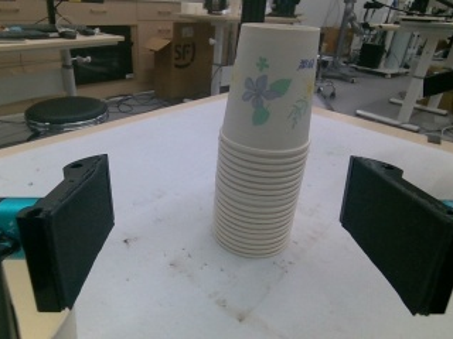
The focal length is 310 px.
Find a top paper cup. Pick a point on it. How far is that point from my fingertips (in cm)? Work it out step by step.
Where the fingertips would meet: pixel (225, 189), depth ≈ 11.4 cm
Top paper cup: pixel (271, 89), depth ≈ 20.2 cm
Forward = object depth − fingertip depth = 20.2 − 11.4 = 8.8 cm
Right of the fingertips ≈ 3.7 cm
Down from the fingertips ≈ -6.0 cm
Distance = √(forward² + right² + down²) = √(8.8² + 3.7² + (-6.0)²) = 11.3 cm
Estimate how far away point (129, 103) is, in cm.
263.7
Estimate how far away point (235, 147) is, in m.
0.227
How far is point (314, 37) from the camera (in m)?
0.196
